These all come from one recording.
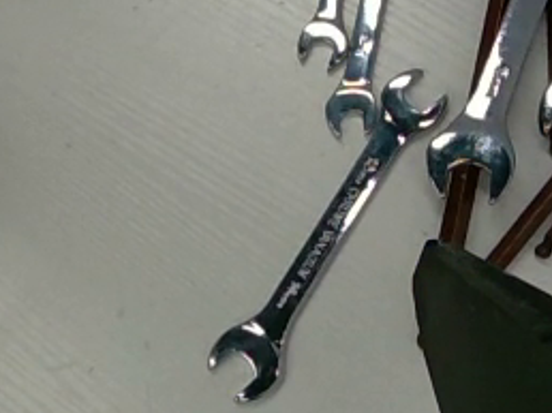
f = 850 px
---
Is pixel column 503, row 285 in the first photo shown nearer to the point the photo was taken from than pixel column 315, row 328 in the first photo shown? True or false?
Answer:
True.
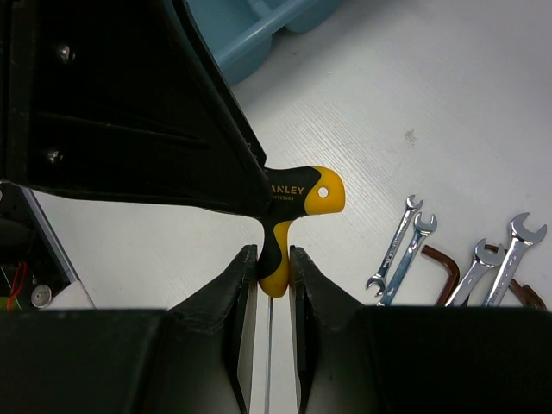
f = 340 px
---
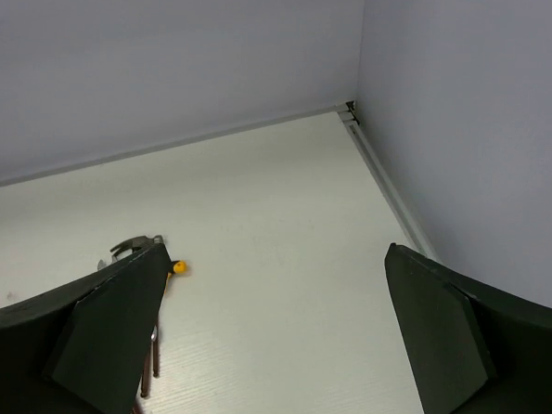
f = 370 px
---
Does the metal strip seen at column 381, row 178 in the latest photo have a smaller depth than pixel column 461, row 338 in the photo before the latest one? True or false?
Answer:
False.
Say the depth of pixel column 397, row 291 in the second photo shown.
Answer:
Roughly 0.366 m.
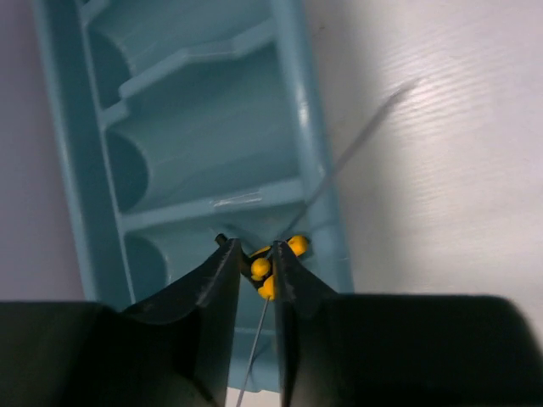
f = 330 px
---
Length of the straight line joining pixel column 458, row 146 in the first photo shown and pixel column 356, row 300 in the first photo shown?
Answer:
Roughly 0.072 m.
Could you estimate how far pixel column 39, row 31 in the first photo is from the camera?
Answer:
Roughly 0.370 m.
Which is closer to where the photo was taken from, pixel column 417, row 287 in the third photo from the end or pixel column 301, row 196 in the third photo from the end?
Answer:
Pixel column 301, row 196 in the third photo from the end.
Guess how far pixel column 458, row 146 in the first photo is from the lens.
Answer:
Roughly 0.329 m.
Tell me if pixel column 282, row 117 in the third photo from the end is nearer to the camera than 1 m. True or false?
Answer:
True.
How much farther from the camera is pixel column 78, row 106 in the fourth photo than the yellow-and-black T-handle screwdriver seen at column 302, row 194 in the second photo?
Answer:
0.220 m.
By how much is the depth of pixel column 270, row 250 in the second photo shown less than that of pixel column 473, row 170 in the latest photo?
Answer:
0.087 m.
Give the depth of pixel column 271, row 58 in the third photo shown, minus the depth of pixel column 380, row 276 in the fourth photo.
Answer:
0.401 m.
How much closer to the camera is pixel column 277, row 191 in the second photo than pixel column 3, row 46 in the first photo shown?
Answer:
0.237 m.
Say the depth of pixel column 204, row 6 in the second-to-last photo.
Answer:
Roughly 0.572 m.
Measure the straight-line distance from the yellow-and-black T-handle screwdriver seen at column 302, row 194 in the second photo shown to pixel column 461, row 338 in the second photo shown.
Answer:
Roughly 0.105 m.
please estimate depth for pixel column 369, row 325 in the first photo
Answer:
Roughly 0.340 m.
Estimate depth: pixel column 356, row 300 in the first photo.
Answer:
Roughly 0.342 m.
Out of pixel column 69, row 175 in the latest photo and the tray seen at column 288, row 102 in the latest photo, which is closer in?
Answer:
The tray seen at column 288, row 102 in the latest photo.
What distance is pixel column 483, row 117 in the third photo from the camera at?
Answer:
Roughly 0.402 m.
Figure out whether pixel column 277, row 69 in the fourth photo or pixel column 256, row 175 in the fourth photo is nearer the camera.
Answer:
Pixel column 277, row 69 in the fourth photo.
